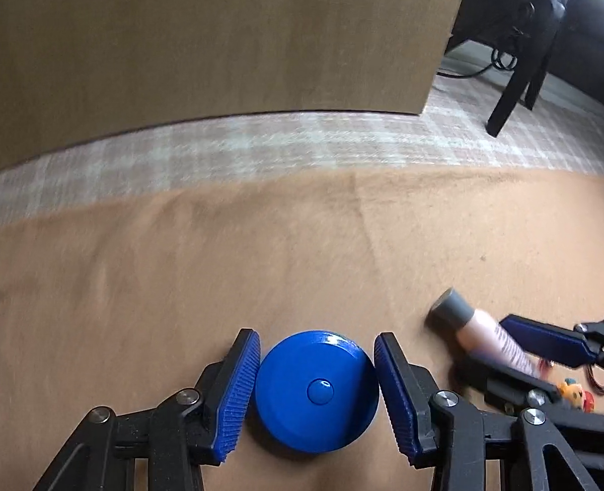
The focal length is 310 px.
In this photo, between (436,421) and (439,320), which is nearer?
(436,421)

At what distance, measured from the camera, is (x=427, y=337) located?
0.14 m

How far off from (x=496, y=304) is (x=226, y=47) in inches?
8.41

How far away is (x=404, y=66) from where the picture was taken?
0.18 meters

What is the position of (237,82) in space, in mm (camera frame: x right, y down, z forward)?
(-41, -101, 171)

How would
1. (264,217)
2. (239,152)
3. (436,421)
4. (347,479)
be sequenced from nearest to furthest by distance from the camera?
(436,421) < (347,479) < (264,217) < (239,152)

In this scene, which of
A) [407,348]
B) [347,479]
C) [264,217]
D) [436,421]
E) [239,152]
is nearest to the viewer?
[436,421]

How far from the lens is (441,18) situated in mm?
150

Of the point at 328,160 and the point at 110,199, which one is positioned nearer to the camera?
the point at 110,199

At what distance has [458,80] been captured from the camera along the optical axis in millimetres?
268

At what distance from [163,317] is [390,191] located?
0.448 feet

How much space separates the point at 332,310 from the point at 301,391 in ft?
0.14

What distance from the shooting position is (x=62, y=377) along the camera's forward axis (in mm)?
103

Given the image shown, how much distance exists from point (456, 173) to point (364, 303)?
11.8 cm

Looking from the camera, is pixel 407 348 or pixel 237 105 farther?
pixel 237 105

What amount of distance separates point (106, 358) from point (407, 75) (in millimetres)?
247

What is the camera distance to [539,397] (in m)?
0.08

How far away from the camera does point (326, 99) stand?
0.19 meters

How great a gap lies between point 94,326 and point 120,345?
0.057ft

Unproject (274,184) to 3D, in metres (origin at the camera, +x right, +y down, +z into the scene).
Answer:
(-0.015, -0.032, 0.162)

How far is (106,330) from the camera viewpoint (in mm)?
118

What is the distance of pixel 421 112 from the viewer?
0.707 ft

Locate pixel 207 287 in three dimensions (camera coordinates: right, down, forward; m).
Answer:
(-0.043, 0.018, 0.134)
